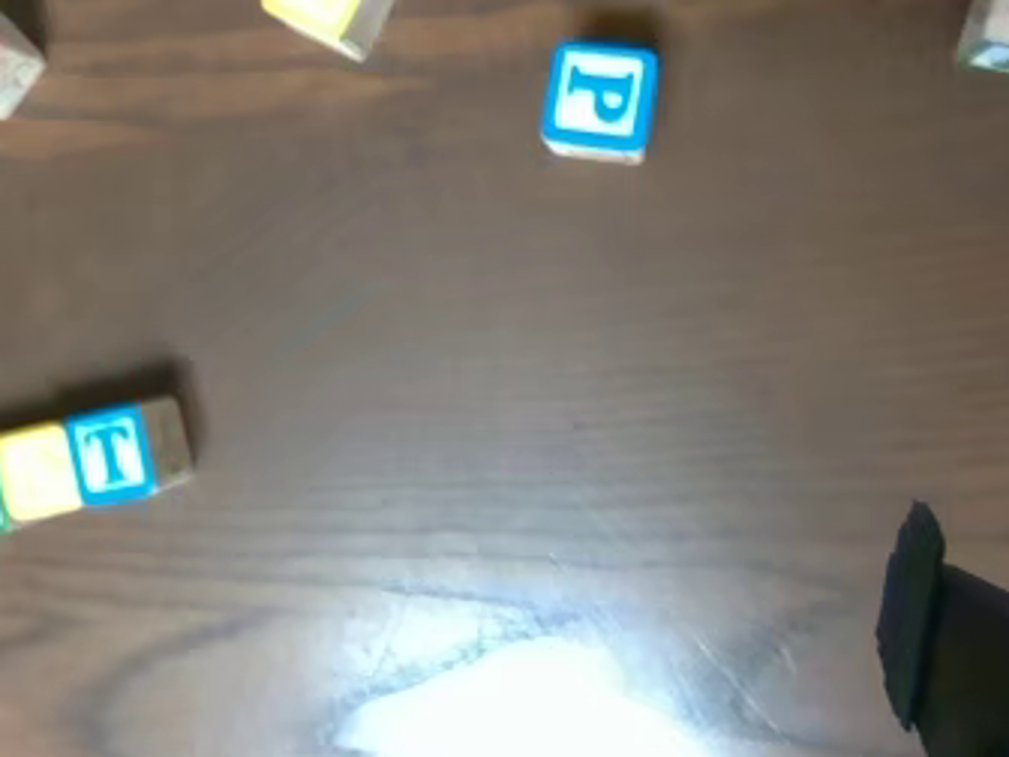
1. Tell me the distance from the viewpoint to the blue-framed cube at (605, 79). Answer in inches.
11.3 inches
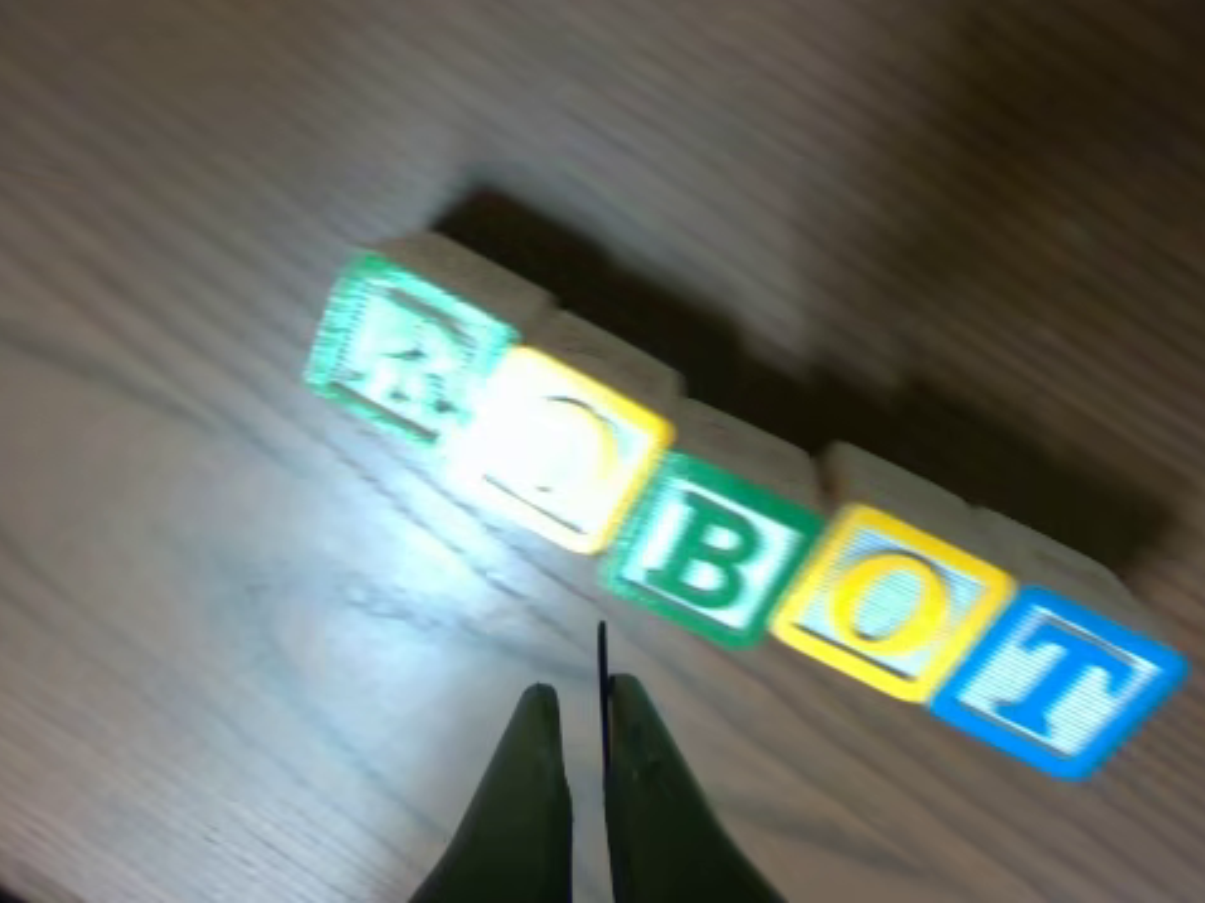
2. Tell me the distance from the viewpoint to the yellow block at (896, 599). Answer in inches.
5.3 inches
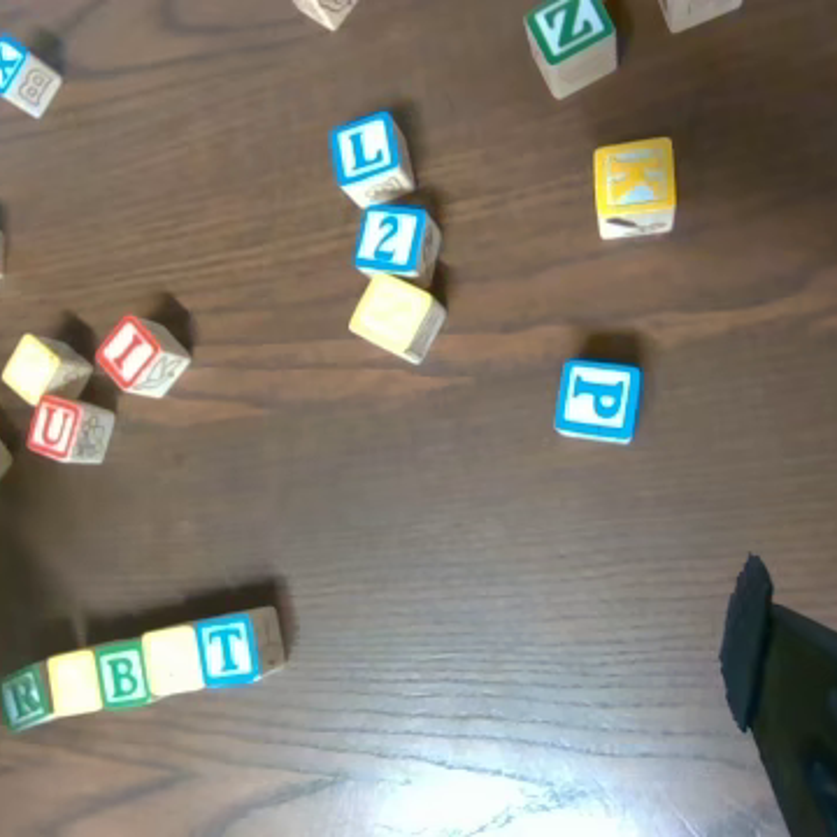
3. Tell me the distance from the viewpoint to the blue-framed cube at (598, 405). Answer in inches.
11.9 inches
